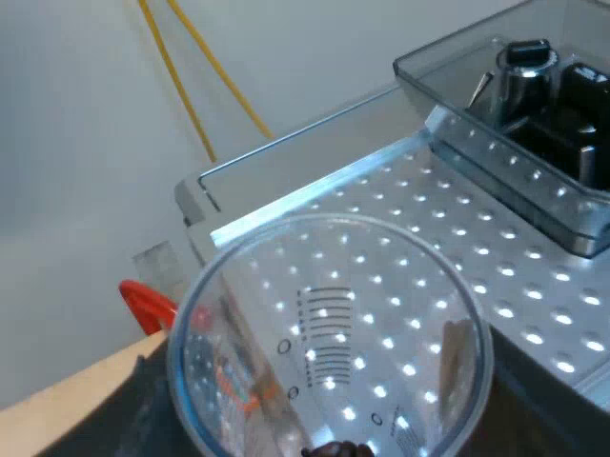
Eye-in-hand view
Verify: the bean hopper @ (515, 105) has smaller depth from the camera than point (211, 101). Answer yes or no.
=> yes
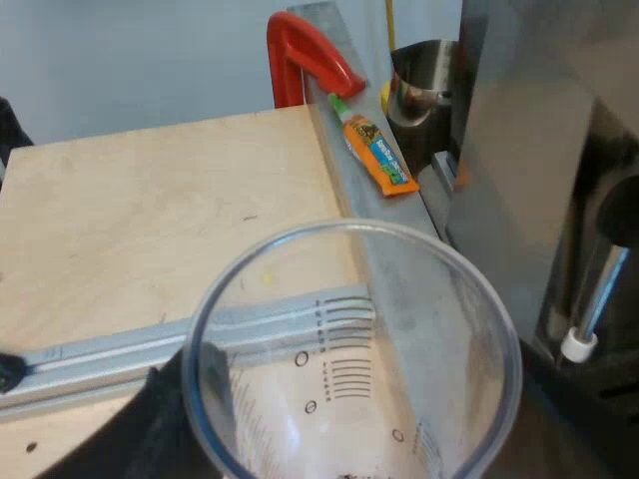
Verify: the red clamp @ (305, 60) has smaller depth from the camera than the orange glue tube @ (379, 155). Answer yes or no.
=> no
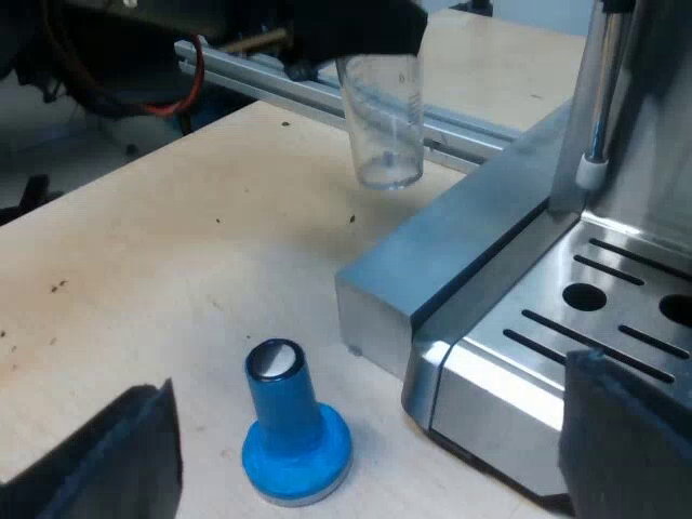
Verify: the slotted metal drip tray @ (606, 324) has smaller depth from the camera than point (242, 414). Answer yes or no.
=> yes
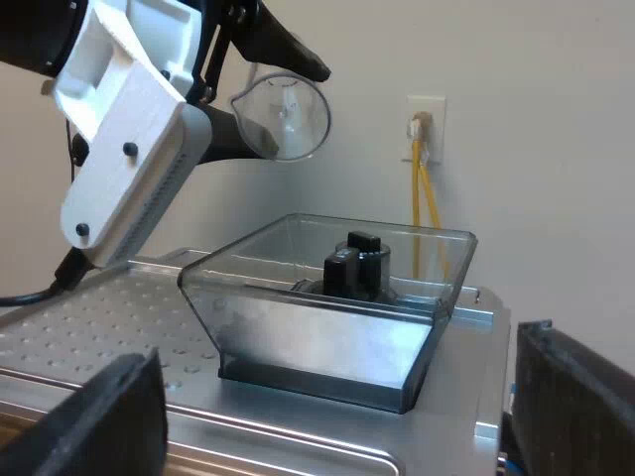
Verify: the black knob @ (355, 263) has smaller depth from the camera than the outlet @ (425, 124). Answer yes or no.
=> yes
